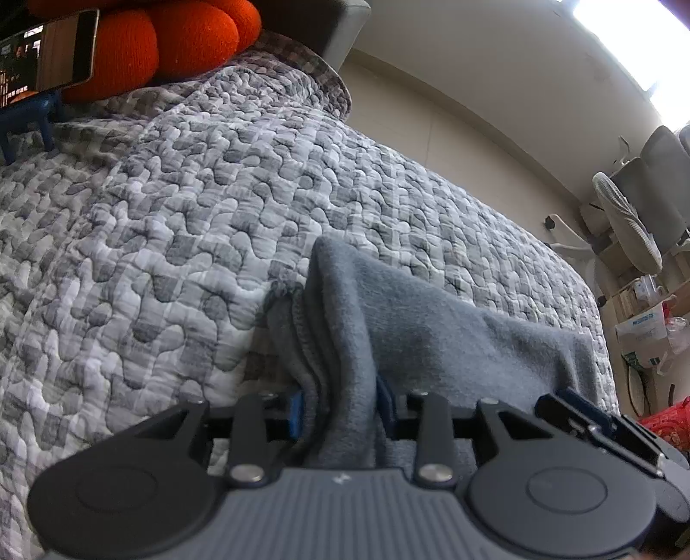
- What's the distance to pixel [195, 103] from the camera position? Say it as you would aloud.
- twenty-six centimetres
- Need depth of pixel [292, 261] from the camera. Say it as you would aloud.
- twenty-two centimetres
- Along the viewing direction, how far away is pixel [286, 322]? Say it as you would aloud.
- sixteen centimetres
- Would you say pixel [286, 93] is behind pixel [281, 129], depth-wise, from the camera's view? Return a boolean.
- true
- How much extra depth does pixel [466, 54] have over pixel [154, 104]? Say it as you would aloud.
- one hundred fifteen centimetres
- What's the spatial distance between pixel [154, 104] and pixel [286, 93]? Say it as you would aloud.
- nineteen centimetres
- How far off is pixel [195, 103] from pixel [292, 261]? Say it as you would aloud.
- twenty-two centimetres
